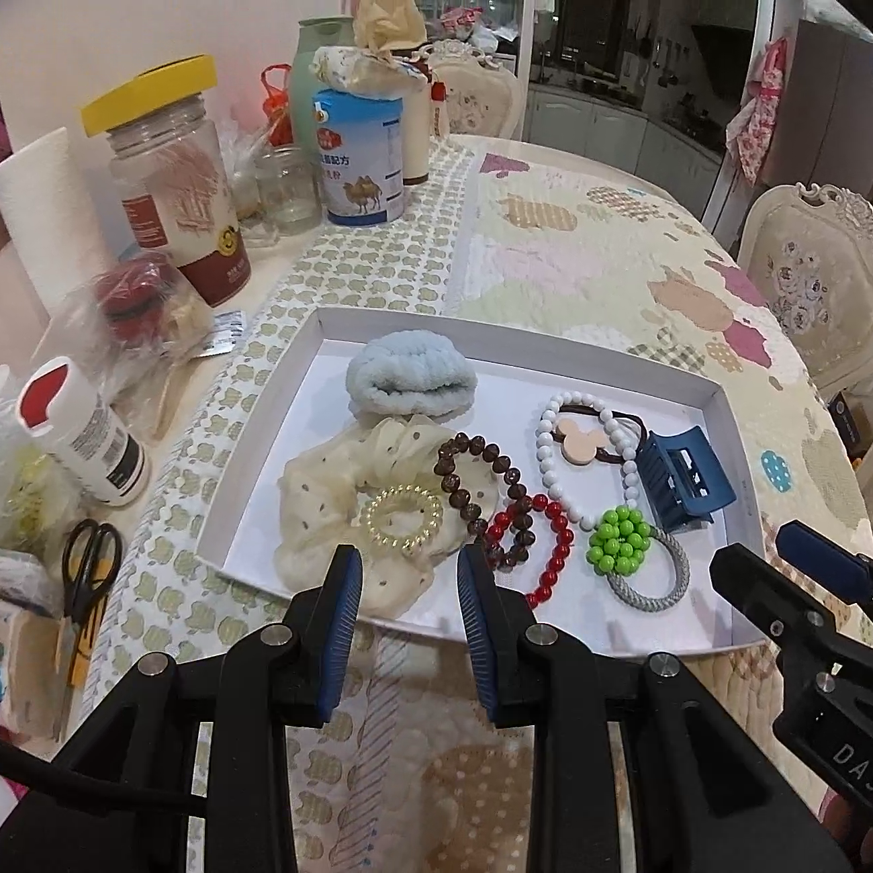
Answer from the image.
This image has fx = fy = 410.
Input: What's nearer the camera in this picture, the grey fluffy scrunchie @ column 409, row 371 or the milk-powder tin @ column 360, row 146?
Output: the grey fluffy scrunchie
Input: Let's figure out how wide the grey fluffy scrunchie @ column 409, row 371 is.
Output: ~8.3 cm
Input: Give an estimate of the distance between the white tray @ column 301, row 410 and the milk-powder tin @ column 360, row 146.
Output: ~30.9 cm
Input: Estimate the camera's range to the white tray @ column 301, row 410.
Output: ~28.6 cm
